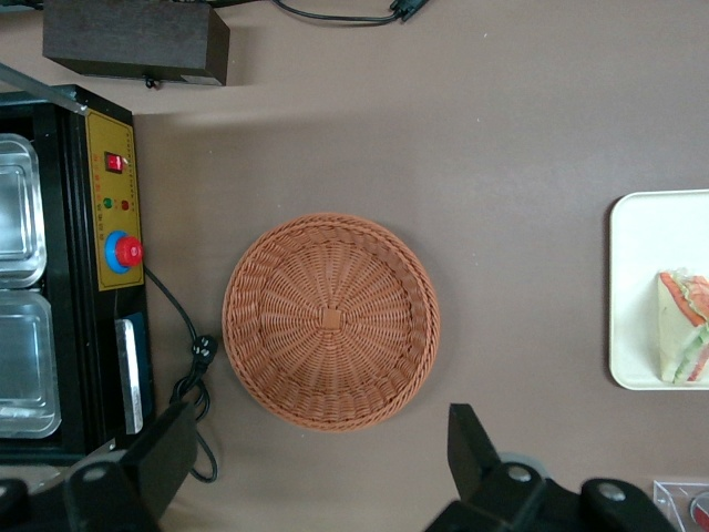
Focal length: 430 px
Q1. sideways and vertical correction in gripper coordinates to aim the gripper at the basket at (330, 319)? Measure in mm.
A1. left by 23 millimetres, down by 88 millimetres

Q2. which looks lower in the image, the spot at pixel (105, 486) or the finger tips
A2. the spot at pixel (105, 486)

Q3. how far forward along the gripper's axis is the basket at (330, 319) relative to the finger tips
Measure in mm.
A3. approximately 435 millimetres

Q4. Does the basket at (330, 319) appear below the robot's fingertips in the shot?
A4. no

